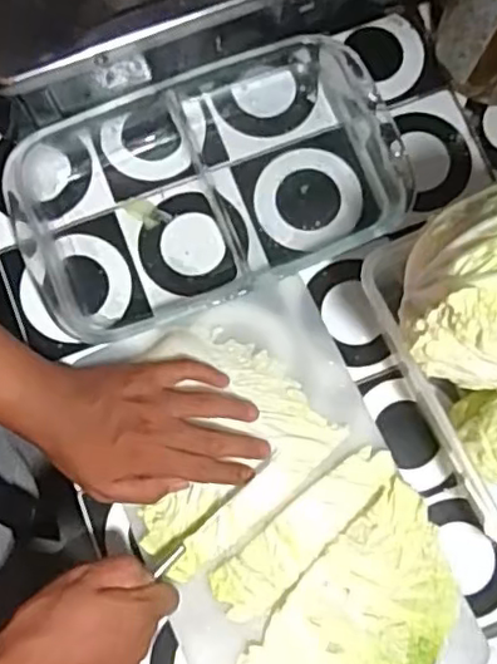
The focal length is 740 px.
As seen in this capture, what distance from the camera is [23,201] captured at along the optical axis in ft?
1.887

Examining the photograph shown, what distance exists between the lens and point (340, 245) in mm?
565

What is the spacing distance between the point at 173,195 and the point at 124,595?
0.299m

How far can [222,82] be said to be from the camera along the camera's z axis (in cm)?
58.8

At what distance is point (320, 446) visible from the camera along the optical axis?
1.813 ft

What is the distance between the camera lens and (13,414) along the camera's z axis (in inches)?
19.76

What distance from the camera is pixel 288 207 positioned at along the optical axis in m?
0.587

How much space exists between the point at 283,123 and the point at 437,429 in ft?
0.888

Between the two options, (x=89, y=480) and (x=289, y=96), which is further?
(x=289, y=96)

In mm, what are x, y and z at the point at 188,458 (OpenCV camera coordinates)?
(-41, 87, 516)

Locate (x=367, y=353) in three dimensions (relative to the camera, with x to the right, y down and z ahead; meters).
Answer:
(0.092, 0.016, 0.577)

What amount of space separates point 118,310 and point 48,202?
0.338ft

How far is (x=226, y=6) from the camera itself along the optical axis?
49.8 centimetres

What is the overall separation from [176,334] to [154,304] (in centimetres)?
3.0

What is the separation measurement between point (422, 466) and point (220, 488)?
154 millimetres

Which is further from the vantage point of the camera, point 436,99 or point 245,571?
point 436,99

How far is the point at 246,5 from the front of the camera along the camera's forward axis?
50.0cm

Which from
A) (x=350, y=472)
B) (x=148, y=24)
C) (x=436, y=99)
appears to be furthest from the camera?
(x=436, y=99)

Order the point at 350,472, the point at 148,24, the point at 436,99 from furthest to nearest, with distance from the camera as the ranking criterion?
the point at 436,99
the point at 350,472
the point at 148,24

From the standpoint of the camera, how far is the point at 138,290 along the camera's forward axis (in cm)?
58.2

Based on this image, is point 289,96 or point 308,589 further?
point 289,96

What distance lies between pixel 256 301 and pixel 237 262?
0.034 metres

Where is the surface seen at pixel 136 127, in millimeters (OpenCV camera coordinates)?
(-90, -164, 595)
